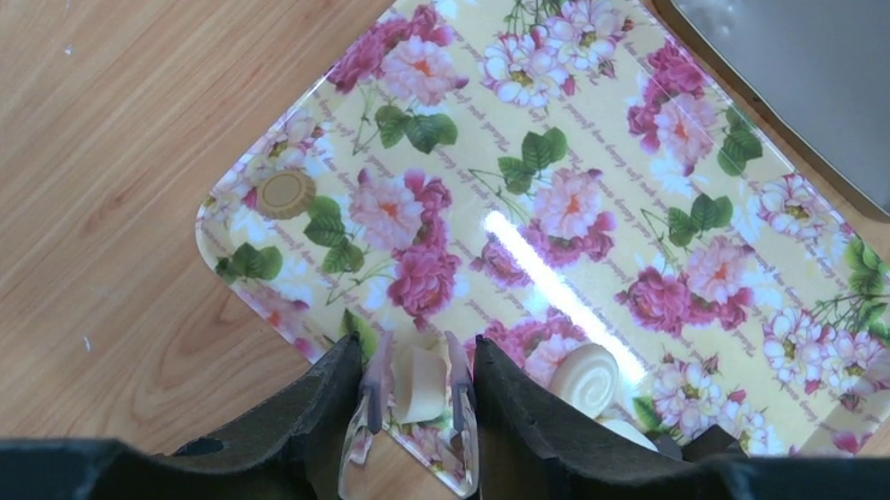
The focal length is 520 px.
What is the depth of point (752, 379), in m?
0.251
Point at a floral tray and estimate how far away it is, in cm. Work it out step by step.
Location: (553, 203)
Endpoints: (268, 132), (887, 269)
Size in the image = √((887 - 268)² + (269 - 132)²) = 634 px
True size ≈ 29.1 cm
Distance from the camera = focal length · true size / size in the image = 520 · 29.1 / 634 = 23.9 cm
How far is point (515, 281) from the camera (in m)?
0.237
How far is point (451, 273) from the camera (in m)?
0.235
